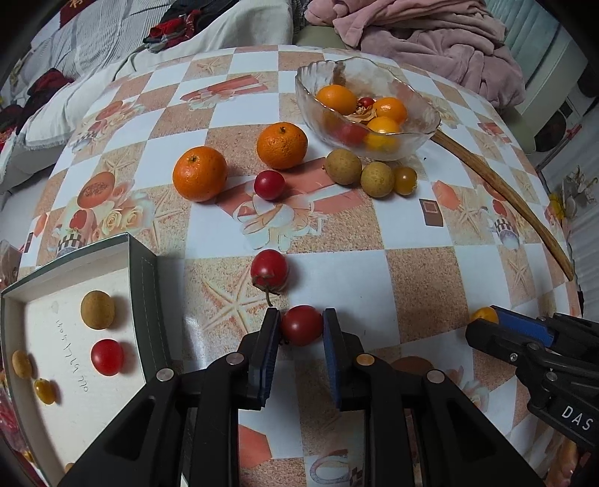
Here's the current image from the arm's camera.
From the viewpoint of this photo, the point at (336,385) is 2.8 inches away.
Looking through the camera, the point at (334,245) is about 5.8 inches away.
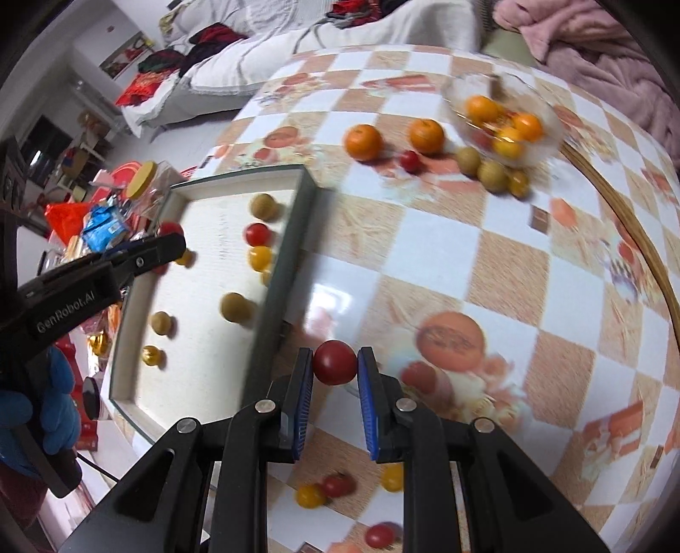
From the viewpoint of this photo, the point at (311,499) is 5.7 inches away.
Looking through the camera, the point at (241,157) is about 11.9 inches away.
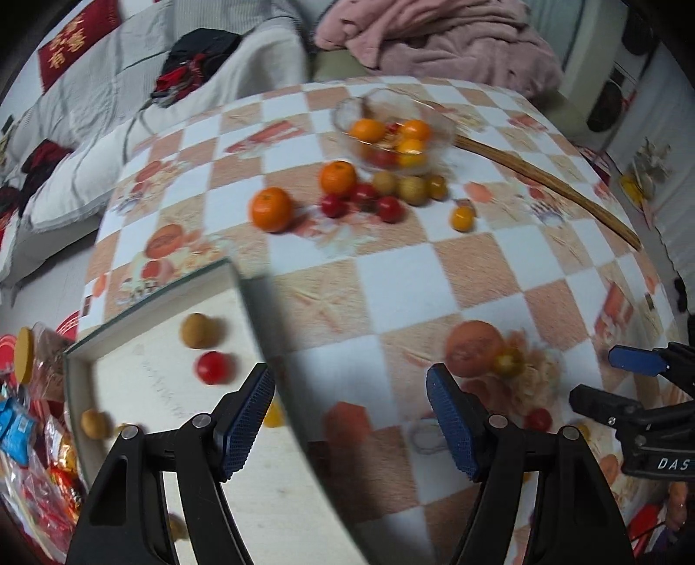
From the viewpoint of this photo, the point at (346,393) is 6.7 inches away.
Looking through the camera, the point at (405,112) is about 10.3 inches away.
